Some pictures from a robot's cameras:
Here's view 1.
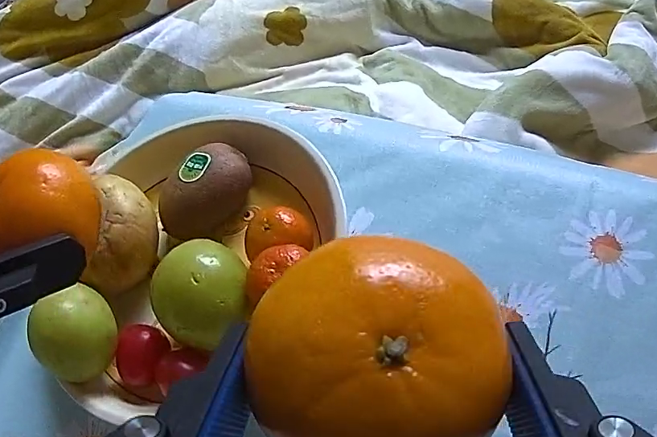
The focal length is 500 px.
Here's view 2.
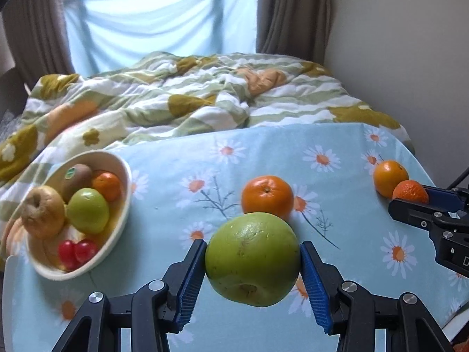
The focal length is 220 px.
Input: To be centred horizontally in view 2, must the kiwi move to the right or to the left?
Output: right
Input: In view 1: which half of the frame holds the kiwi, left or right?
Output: left
